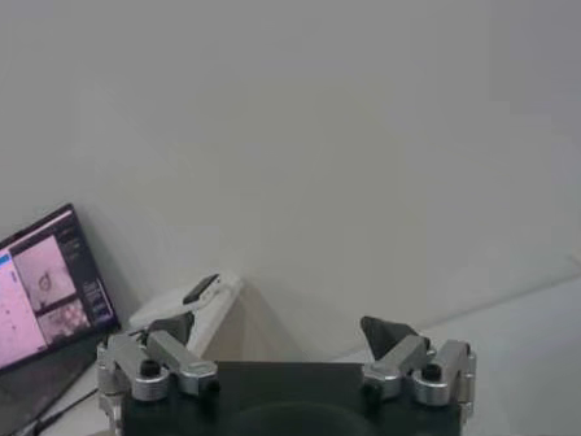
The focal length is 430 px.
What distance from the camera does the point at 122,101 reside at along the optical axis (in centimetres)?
73.2

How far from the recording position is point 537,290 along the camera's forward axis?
0.656 m

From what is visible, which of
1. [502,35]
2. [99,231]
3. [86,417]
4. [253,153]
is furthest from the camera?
[99,231]

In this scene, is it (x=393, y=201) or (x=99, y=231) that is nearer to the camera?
(x=393, y=201)

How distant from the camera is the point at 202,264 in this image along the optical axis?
76.7 centimetres

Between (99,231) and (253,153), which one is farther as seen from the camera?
(99,231)

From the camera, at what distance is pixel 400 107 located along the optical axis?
0.643 m

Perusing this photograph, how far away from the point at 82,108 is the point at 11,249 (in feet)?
1.108

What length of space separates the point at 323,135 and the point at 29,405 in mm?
601

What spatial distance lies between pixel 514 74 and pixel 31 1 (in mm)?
798

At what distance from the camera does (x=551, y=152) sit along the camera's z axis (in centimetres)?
61.7

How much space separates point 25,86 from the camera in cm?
76.7

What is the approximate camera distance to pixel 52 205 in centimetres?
81.0

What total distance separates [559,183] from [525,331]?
0.212 metres

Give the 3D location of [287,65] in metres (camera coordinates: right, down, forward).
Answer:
(-0.006, -0.235, 0.663)

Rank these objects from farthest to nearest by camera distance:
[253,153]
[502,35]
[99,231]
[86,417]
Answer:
[99,231], [253,153], [502,35], [86,417]

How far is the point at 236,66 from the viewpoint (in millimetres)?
679

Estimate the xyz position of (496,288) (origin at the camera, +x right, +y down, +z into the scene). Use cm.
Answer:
(31.1, 10.7, 67.0)

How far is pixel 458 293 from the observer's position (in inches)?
26.92

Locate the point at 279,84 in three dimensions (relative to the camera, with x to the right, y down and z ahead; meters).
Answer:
(-0.019, -0.207, 0.671)

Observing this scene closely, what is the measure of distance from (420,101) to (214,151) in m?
0.332

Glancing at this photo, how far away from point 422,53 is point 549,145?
217mm

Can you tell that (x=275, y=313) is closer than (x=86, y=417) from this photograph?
No
